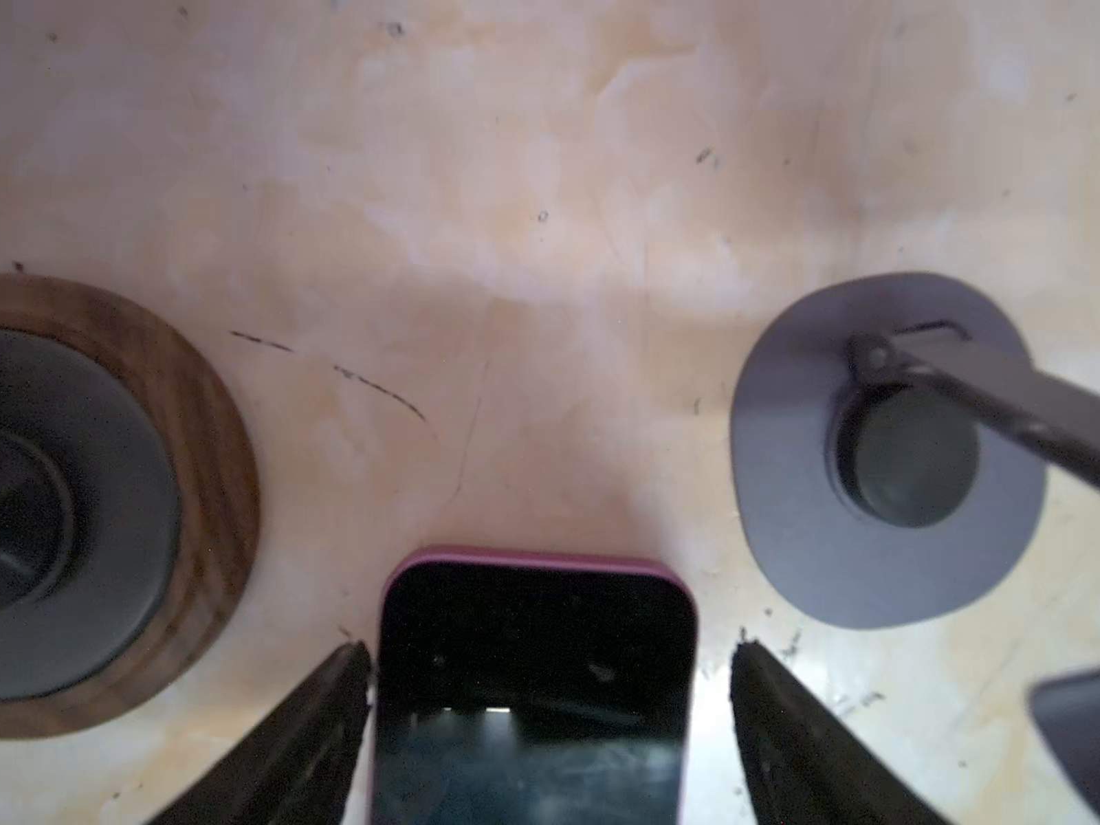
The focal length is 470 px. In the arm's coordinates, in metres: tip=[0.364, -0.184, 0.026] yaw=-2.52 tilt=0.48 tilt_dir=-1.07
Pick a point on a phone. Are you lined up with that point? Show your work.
Phone: at (537, 654)
Going straight down, the gripper lands at: (542, 655)
Offset right in the picture ~ -0.002 m
Offset up in the picture ~ 0.001 m
Picture right, in the arm's axes = (cos(yaw), sin(yaw)) = (cos(-2.52), sin(-2.52)) = (-0.813, -0.582)
Picture up, in the arm's axes = (-sin(yaw), cos(yaw)) = (0.582, -0.813)
Move = offset right * picture right + offset up * picture up = -0.002 * (-0.813, -0.582) + 0.001 * (0.582, -0.813) = (0.002, 0.000) m
Goal = tip + move = (0.364, -0.184) + (0.002, 0.000) = (0.366, -0.184) m
Length of the move = sqrt(0.002**2 + 0.000**2) = 0.002 m
Lined up (within 0.02 m)? 0.002 < 0.02, so yes
